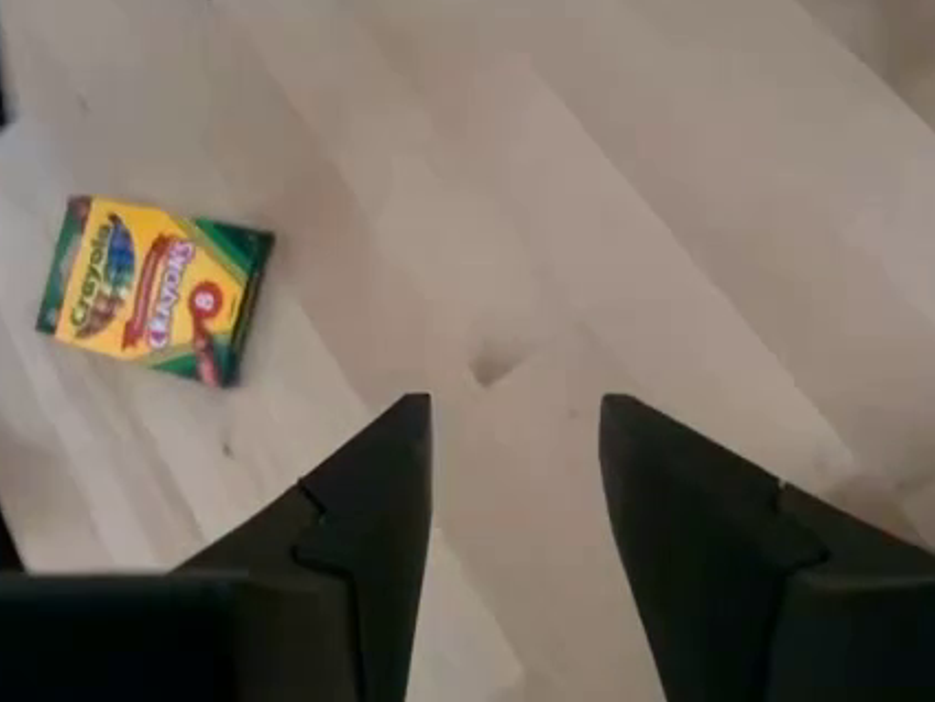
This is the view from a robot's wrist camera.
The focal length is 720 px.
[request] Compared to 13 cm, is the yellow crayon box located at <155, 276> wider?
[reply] nope
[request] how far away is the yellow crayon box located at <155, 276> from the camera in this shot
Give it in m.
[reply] Roughly 0.327 m.
